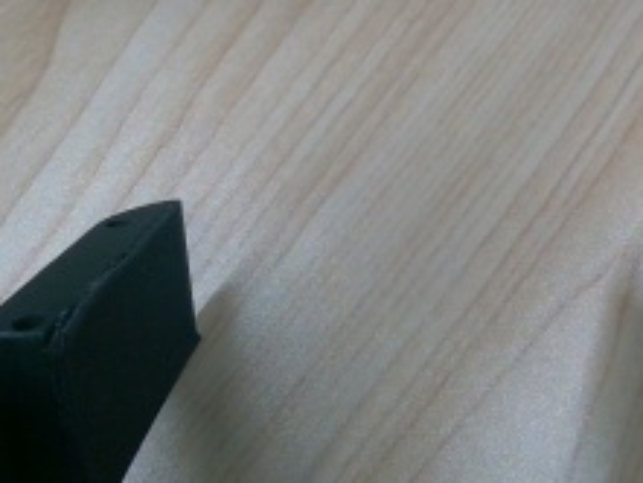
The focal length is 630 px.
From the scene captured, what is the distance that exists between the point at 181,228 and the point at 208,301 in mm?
21

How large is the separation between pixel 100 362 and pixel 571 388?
0.069m

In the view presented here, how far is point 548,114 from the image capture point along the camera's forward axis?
0.386ft

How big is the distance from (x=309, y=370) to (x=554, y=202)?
0.052 m

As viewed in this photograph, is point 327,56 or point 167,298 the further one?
point 327,56

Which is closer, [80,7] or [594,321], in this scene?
[594,321]

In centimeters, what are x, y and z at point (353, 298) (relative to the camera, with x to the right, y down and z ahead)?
(0.6, 0.9, 10.6)

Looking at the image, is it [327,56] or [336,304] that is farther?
[327,56]

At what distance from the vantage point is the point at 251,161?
0.119 m

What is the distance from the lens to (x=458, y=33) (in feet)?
0.420

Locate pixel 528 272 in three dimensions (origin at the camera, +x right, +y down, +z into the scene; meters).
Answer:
(0.035, 0.005, 0.105)

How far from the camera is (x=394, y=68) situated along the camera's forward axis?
0.125 metres

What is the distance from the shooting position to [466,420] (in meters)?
0.095

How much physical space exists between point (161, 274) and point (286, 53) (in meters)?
0.063

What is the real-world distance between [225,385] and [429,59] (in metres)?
0.074

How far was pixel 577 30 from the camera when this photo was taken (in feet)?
0.413

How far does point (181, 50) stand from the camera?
0.432ft

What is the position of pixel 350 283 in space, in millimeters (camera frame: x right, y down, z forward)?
(5, 7, 107)

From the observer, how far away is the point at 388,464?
9.4 centimetres

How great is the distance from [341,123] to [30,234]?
59mm

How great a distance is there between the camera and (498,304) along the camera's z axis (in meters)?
0.103
